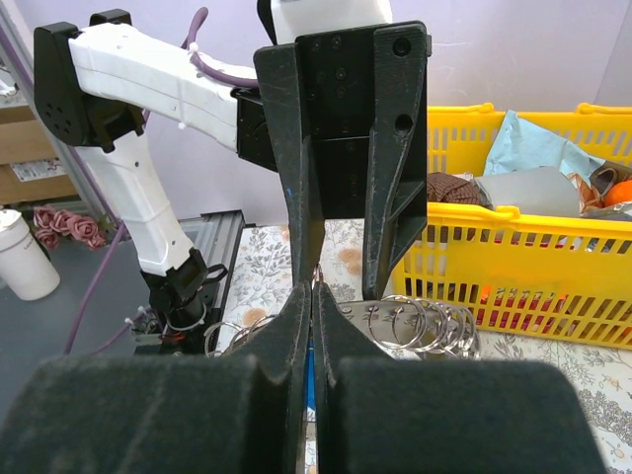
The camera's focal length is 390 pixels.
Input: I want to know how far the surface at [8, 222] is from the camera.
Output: 662 mm
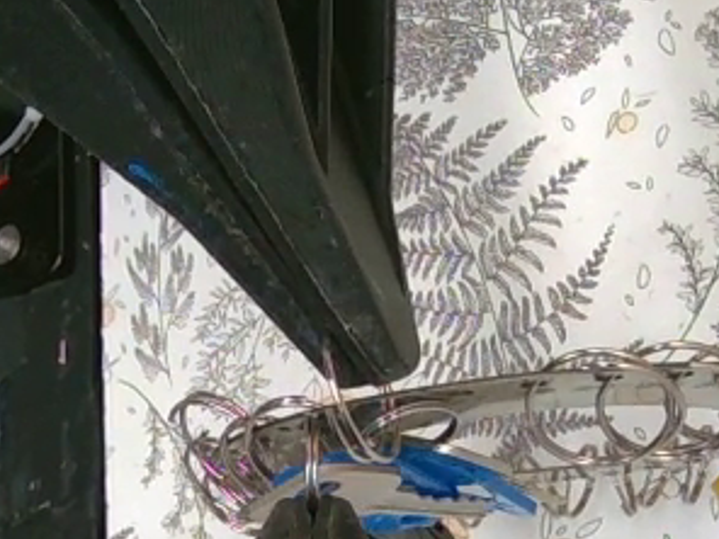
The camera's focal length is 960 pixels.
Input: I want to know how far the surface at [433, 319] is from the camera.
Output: 364 mm
